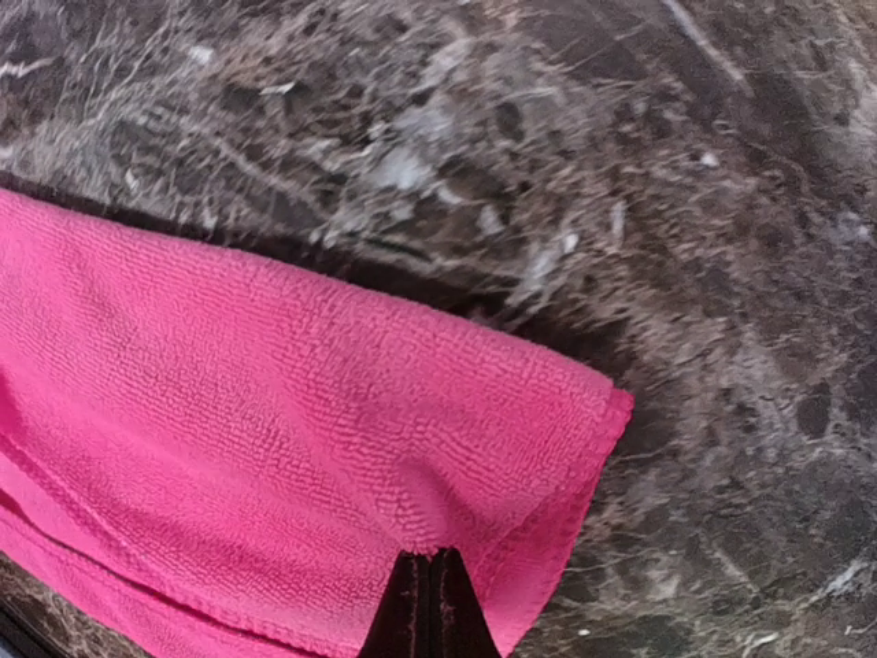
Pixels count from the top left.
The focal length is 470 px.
### Determine if the end effector, advanced 5 centimeters along its pointing direction, would still be short of the red towel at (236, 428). Write 1 for yes and 0 for no.
0

### How big is the sideways gap from the hand to the red towel, and which way, in cm?
Left by 4.9 centimeters

### vertical distance from gripper axis to the red towel (tool frame), in cm?
Up by 1.7 centimeters

